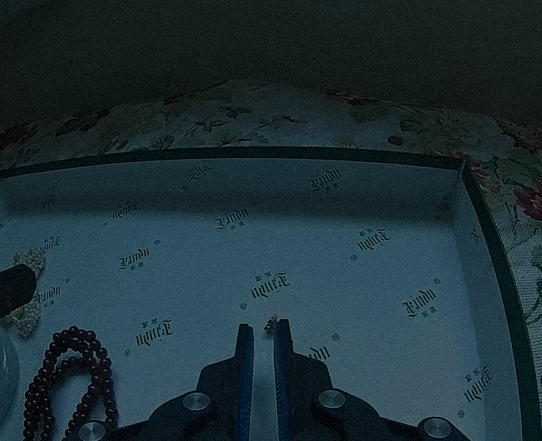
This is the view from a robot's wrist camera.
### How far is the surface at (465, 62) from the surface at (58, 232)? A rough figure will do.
around 438 mm

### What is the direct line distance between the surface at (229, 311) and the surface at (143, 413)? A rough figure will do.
around 61 mm

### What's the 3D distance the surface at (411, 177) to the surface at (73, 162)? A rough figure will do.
around 208 mm

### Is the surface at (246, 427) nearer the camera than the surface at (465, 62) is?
yep

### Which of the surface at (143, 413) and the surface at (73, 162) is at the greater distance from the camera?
the surface at (73, 162)

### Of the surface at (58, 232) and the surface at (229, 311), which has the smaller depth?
the surface at (229, 311)

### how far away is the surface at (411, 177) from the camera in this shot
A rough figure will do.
around 172 mm

